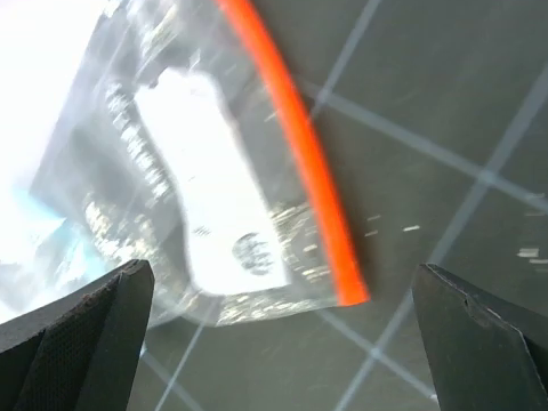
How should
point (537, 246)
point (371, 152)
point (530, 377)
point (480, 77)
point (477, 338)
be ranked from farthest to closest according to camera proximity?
point (371, 152) > point (480, 77) > point (537, 246) > point (477, 338) > point (530, 377)

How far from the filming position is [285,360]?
26.5cm

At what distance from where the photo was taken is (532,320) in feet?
0.285

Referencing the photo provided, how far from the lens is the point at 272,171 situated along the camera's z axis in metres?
0.278

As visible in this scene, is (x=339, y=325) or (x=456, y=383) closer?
(x=456, y=383)

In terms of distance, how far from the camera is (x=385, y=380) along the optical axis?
23.4 cm

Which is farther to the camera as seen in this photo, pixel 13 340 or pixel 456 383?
pixel 456 383

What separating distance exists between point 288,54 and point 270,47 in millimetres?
17

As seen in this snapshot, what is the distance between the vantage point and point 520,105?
0.699ft

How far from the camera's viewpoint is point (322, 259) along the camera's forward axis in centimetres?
25.5

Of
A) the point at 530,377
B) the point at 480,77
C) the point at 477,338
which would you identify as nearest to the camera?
the point at 530,377

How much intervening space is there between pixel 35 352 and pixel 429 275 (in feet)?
0.329

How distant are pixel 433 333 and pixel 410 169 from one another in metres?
0.130

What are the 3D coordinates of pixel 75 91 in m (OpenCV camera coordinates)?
(-0.167, -0.096, 0.388)

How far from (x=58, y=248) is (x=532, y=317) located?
0.336 m

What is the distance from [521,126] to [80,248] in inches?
11.87

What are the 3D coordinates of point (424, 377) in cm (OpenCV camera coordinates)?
(7.7, 8.8, 22.4)

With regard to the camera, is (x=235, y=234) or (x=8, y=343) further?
(x=235, y=234)

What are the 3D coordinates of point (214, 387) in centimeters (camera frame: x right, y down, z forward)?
(-3.9, 11.9, 29.1)

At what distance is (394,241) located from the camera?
0.239m

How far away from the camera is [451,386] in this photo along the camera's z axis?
109 mm

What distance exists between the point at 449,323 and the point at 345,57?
0.629ft

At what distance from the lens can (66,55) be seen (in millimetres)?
402
